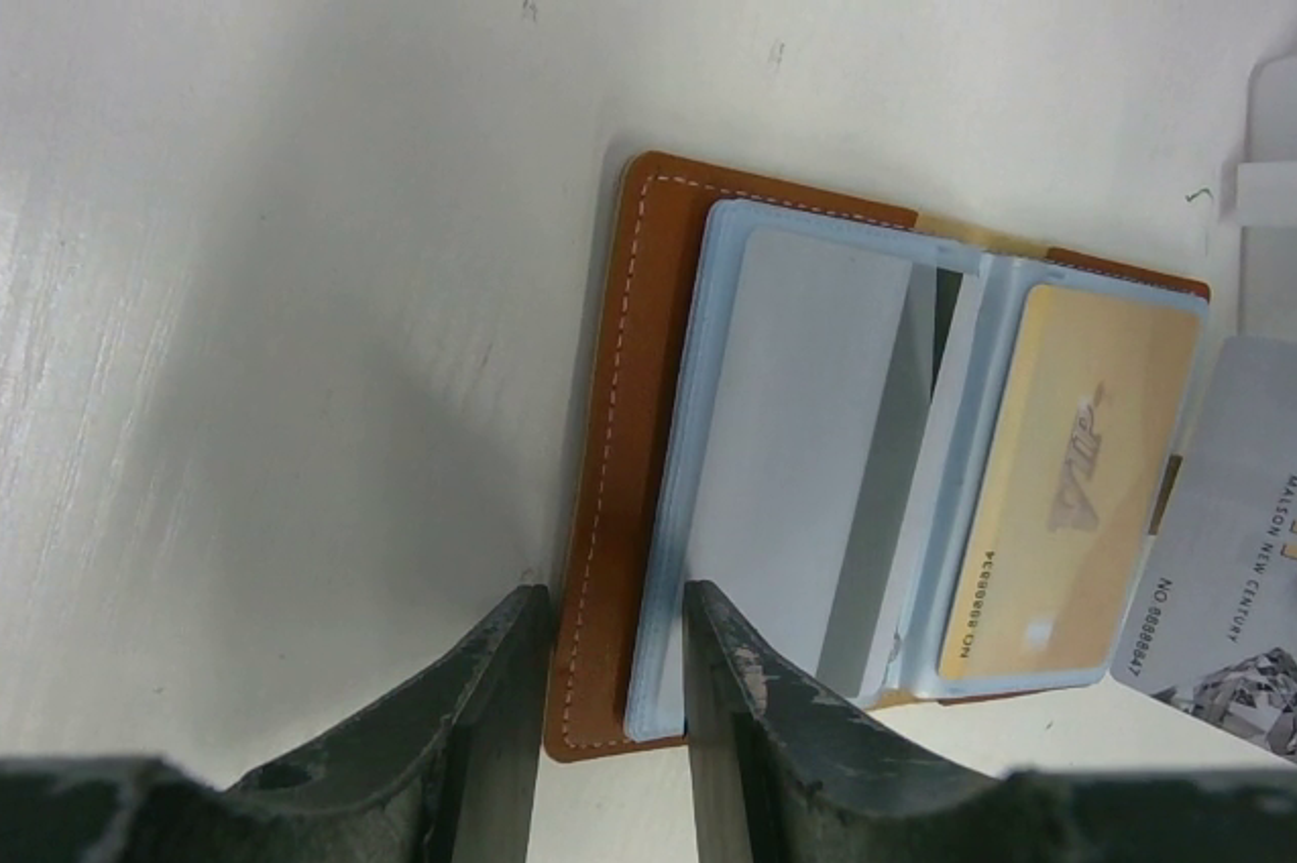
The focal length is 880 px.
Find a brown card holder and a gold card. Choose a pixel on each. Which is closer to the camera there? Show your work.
Brown card holder: at (672, 188), depth ≈ 13.2 cm
Gold card: at (1104, 347), depth ≈ 17.9 cm
Depths: 13.2 < 17.9
Closer: brown card holder
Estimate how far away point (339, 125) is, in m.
0.113
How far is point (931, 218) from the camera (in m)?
0.159
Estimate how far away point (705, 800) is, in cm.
11.1
